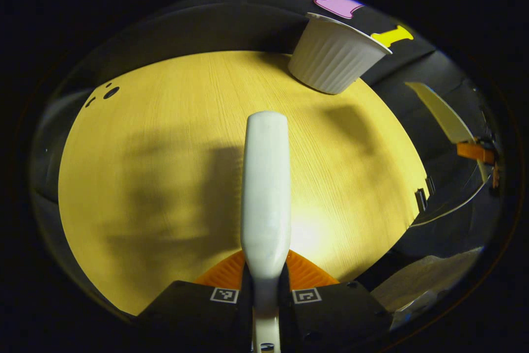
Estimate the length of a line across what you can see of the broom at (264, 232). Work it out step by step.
True size ≈ 3.3 cm
Edge pixels: (240, 232), (291, 232)
Apparent size = 291 - 240 = 51 px
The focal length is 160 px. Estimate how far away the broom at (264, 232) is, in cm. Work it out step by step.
Distance from the camera = focal length * true size / apparent size = 160 * 3.3 / 51 = 10.4 cm
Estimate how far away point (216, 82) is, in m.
0.255
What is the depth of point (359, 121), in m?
0.315
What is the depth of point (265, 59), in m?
0.327
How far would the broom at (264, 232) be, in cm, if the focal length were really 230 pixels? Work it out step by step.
Distance from the camera = focal length * true size / apparent size = 230 * 3.3 / 51 = 14.9 cm
